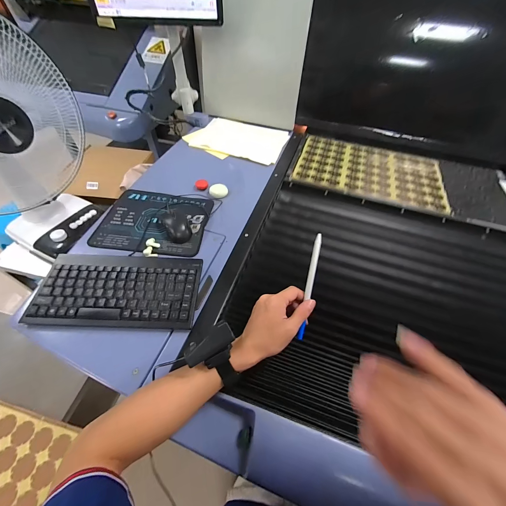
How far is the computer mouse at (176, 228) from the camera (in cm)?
57.0
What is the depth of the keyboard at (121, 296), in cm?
46.3
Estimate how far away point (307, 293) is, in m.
0.37
